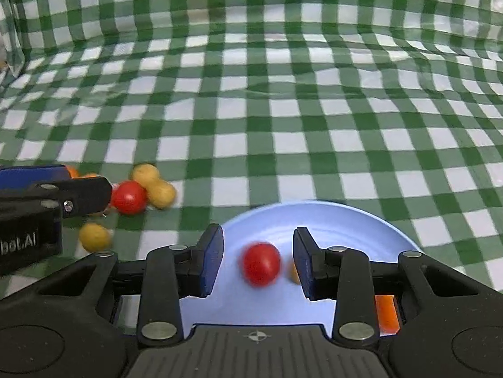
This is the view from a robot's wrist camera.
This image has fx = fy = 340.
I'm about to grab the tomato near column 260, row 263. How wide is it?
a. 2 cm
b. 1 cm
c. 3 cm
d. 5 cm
c. 3 cm
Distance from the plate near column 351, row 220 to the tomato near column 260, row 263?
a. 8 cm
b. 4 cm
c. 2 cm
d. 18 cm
a. 8 cm
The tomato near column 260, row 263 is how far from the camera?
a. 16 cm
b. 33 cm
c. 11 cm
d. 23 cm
d. 23 cm
